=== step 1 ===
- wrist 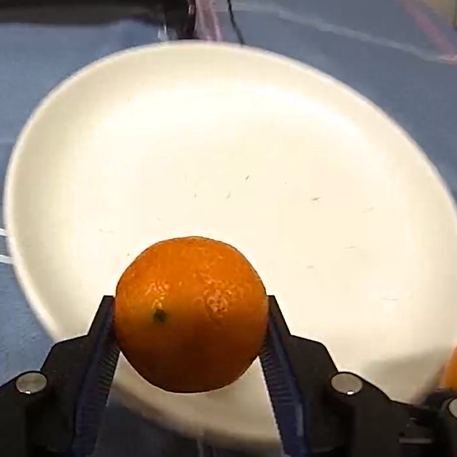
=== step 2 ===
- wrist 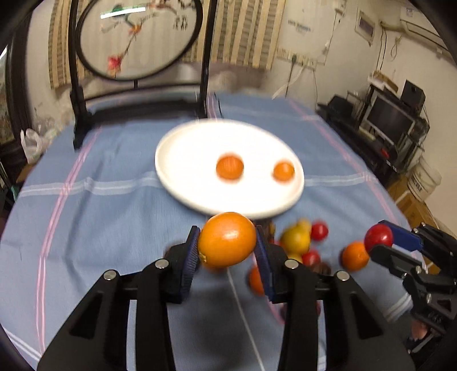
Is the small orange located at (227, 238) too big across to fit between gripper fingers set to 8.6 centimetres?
no
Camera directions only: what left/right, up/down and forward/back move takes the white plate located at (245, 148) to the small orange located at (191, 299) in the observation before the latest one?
left 3.6 centimetres / down 6.0 centimetres / back 15.3 centimetres
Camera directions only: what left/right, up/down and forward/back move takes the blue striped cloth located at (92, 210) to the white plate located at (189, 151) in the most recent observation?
right 13.3 centimetres / up 10.4 centimetres / forward 11.3 centimetres
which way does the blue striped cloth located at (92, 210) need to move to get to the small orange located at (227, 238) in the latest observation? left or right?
right
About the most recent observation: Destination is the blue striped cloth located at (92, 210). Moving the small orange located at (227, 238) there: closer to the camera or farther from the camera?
farther
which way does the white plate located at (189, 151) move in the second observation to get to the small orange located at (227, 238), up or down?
down
